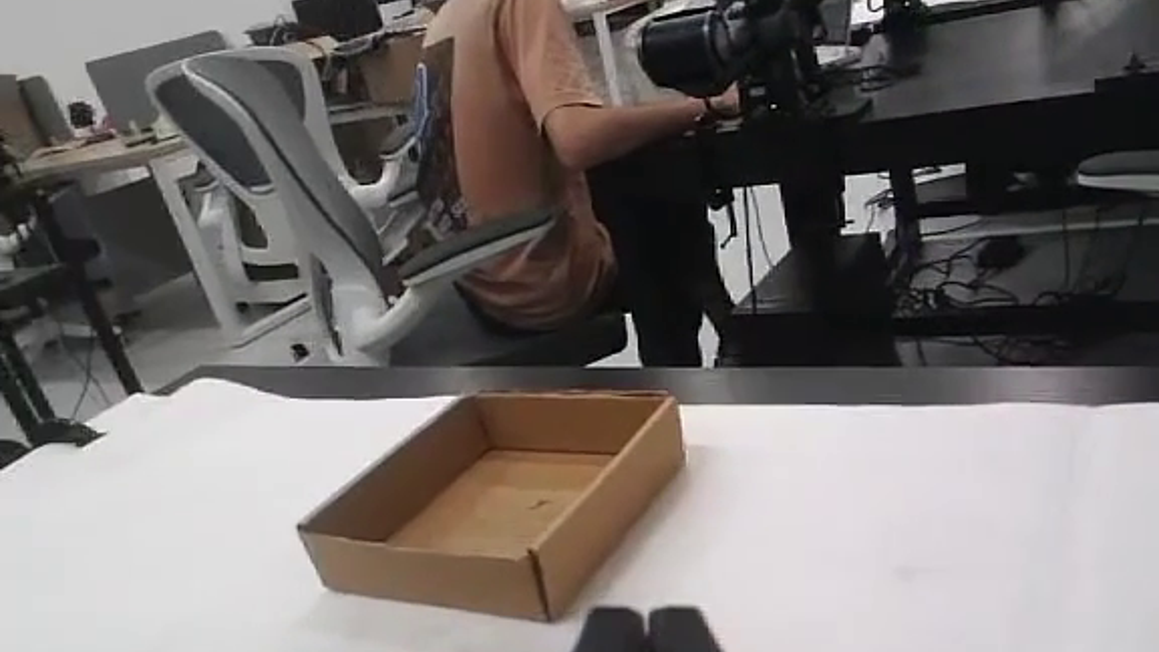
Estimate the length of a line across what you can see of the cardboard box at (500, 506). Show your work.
Physical size ≈ 17.3 cm
Edges: (322, 506), (646, 506)
Size in the image = 646 − 322 = 324 px
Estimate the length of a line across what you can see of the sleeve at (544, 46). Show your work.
Physical size ≈ 11.2 cm
Edges: (507, 61), (573, 35)
Size in the image = √((573 − 507)² + (61 − 35)²) = 71 px
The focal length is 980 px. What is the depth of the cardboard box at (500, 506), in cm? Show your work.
Distance = focal length × physical size / size in the image = 980 × 17.3 / 324 = 52.3 cm
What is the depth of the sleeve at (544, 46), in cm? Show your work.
Distance = focal length × physical size / size in the image = 980 × 11.2 / 71 = 154.6 cm
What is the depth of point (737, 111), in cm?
144.4
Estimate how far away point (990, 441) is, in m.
0.520
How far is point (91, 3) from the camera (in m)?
3.965
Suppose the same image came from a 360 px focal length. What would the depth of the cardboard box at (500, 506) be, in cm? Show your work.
Distance = focal length × physical size / size in the image = 360 × 17.3 / 324 = 19.2 cm
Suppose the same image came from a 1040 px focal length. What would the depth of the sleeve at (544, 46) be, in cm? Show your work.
Distance = focal length × physical size / size in the image = 1040 × 11.2 / 71 = 164.1 cm
